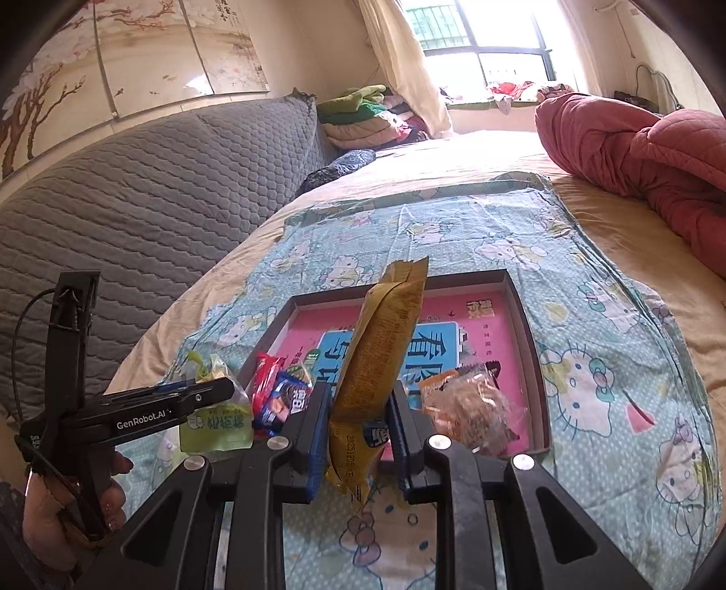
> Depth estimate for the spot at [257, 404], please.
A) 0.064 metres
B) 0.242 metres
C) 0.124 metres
B
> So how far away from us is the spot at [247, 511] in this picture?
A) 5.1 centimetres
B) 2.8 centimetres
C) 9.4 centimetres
A
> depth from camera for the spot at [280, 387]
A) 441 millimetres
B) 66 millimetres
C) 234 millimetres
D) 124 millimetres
C
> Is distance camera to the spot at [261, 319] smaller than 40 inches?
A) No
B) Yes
B
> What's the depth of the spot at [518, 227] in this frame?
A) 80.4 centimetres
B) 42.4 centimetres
B
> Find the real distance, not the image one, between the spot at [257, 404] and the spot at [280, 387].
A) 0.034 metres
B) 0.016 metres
A
